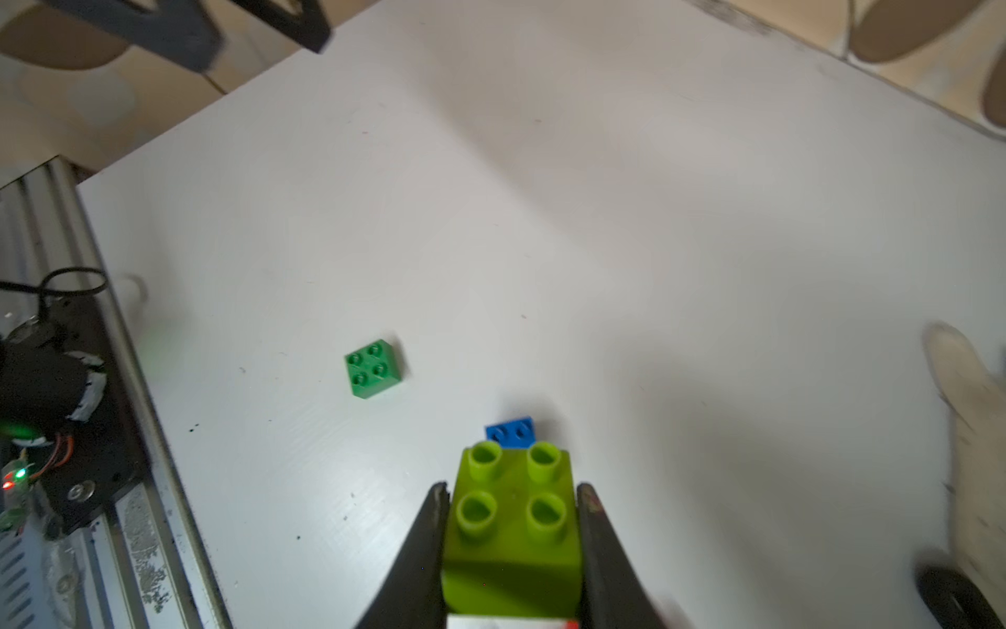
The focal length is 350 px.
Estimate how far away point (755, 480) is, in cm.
23.6
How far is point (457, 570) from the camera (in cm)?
7.7
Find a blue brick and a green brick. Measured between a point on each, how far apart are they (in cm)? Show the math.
Blue brick: pixel (511, 433), depth: about 22.7 cm
Green brick: pixel (511, 571), depth: about 7.7 cm
Offset in the image plane: about 2.2 cm
Depth offset = 22.7 - 7.7 = 15.0 cm
Distance = sqrt(offset in the image plane^2 + depth offset^2) = sqrt(2.2^2 + 15.0^2) = 15.2 cm
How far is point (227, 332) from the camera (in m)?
0.311
